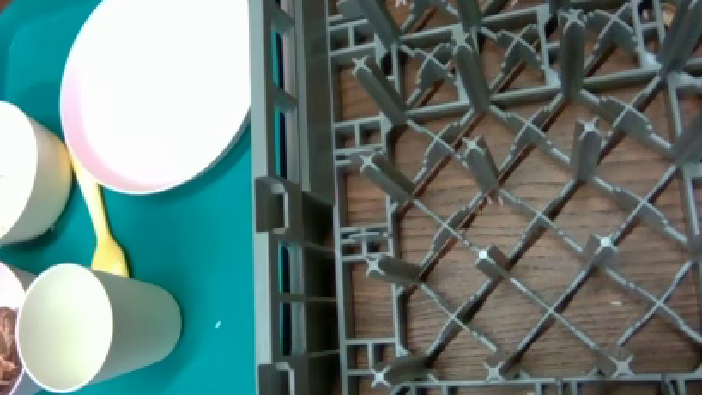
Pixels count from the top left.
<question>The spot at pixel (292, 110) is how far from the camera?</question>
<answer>Roughly 13.4 inches from the viewpoint.</answer>
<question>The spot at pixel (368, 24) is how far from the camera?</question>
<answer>Roughly 15.4 inches from the viewpoint.</answer>
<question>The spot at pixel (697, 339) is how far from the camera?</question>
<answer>Roughly 11.3 inches from the viewpoint.</answer>
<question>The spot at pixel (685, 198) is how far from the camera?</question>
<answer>Roughly 12.2 inches from the viewpoint.</answer>
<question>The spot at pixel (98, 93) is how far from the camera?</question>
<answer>Roughly 18.6 inches from the viewpoint.</answer>
